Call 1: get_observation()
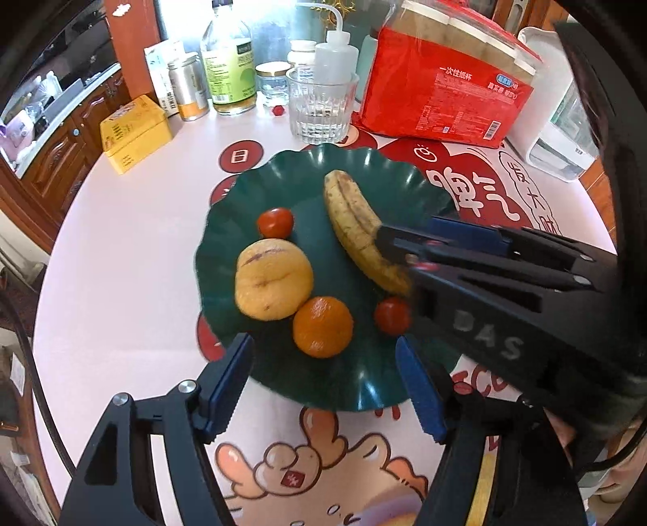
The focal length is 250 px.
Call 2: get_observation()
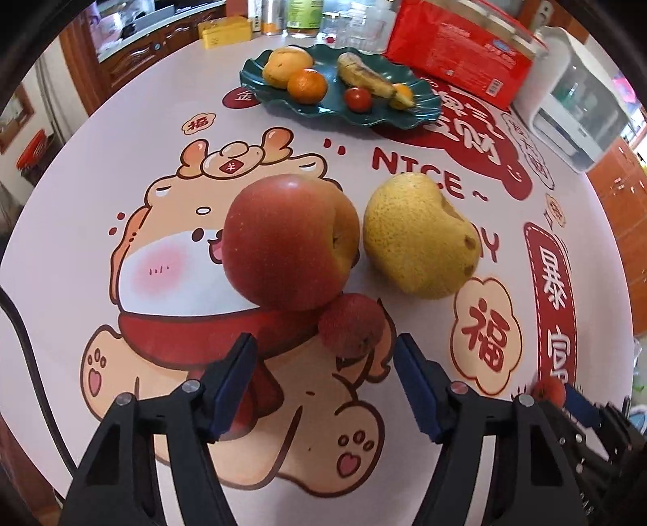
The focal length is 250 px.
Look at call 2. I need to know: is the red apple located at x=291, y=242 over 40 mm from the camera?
Yes
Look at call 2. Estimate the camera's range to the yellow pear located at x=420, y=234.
I'd estimate 105 mm.
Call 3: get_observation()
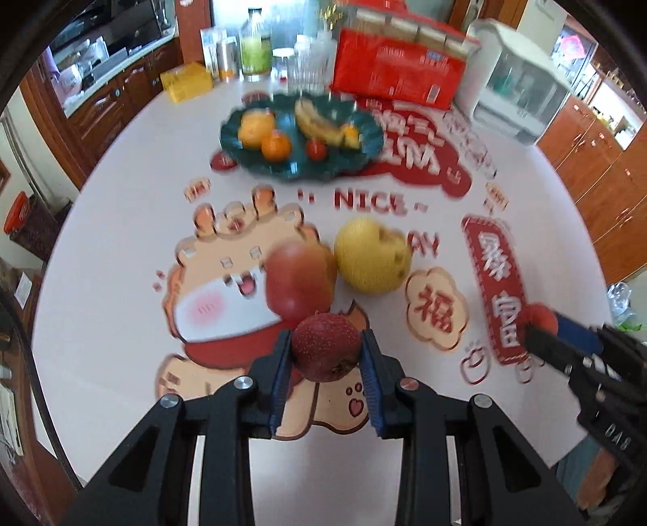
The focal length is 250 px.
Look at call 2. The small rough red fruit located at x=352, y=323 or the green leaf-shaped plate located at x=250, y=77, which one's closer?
The nearer one is the small rough red fruit.
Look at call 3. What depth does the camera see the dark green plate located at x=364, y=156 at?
It's about 297 mm away.
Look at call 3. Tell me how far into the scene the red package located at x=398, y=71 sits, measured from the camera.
Close to 351 mm.
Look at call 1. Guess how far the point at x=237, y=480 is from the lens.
130 mm, roughly.
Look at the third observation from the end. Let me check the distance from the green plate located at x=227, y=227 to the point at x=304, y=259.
Straight line: 80 mm.
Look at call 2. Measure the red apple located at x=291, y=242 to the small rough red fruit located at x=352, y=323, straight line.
Around 47 mm.
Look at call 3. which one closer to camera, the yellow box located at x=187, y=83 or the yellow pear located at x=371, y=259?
The yellow pear is closest.
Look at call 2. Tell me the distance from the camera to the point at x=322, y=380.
About 128 mm.
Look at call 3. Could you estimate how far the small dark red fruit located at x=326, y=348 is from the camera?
The depth is 101 mm.
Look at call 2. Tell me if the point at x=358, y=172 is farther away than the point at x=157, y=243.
Yes
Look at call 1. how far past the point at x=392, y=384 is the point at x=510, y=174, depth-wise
My estimate is 148 mm.
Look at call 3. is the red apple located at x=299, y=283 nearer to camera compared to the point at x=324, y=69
Yes
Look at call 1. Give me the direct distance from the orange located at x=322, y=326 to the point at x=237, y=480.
Estimated: 139 mm.
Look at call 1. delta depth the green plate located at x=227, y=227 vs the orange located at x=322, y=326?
That's about 45 mm.
